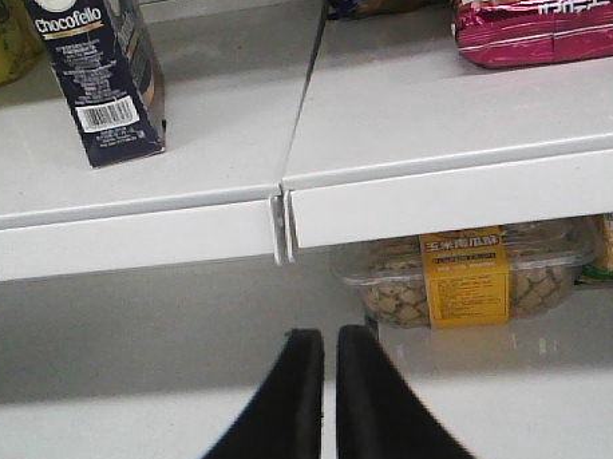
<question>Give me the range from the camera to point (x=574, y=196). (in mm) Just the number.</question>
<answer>293</answer>
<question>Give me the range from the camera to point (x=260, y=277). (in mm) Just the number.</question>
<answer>761</answer>
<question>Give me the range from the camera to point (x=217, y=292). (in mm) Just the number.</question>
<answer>756</answer>
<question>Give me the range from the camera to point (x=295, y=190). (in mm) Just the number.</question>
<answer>316</answer>
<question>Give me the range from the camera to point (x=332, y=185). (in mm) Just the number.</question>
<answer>314</answer>
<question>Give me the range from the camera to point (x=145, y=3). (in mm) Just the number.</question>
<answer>634</answer>
